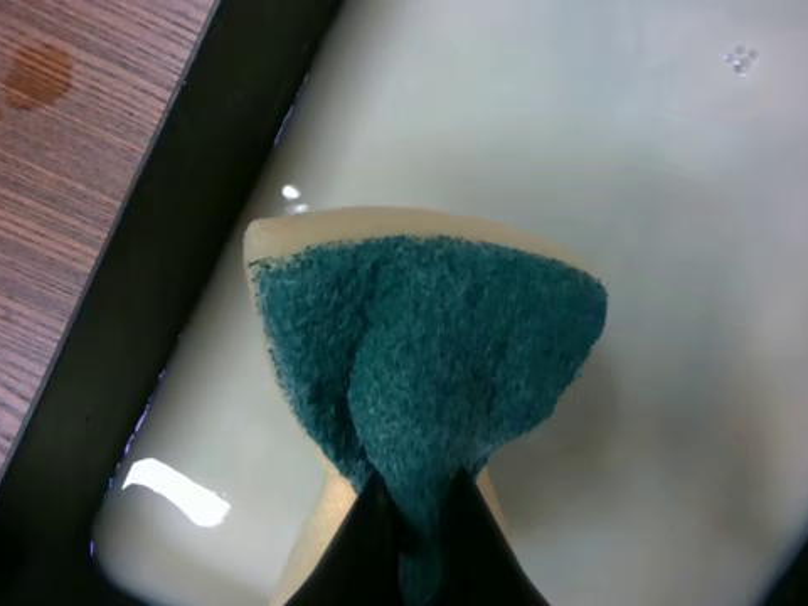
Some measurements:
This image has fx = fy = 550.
How should the small stain near <39, 78> be displaced, using the camera's left/right, up/down and forward/back directions, so that it sits where the sponge near <435, 317> is?
A: left: 4.1 inches, down: 2.4 inches, back: 2.0 inches
B: right: 4.1 inches, down: 2.4 inches, back: 2.0 inches
C: right: 4.1 inches, up: 2.4 inches, back: 2.0 inches
D: left: 4.1 inches, up: 2.4 inches, back: 2.0 inches
B

In the robot's view, is the small stain near <39, 78> wider than 2 inches?
A: Yes
B: No
B

